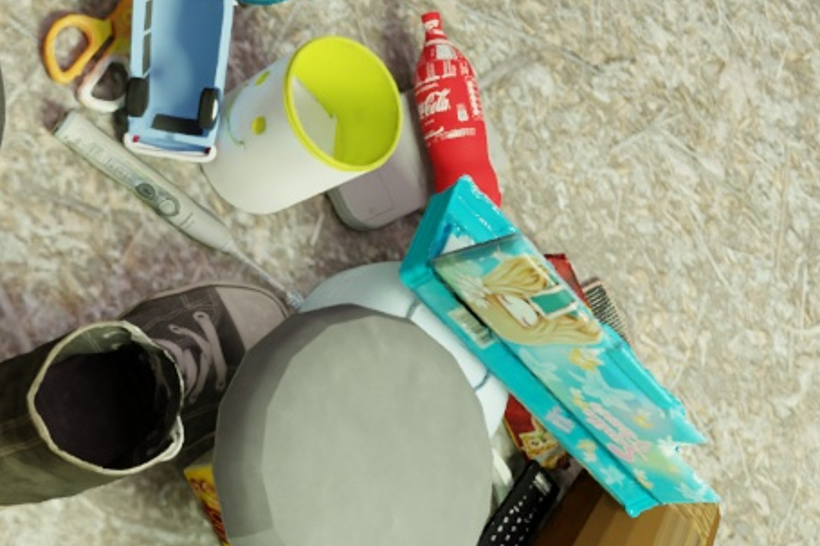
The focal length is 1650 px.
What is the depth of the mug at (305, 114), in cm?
99.7
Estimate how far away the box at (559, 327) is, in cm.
99.2
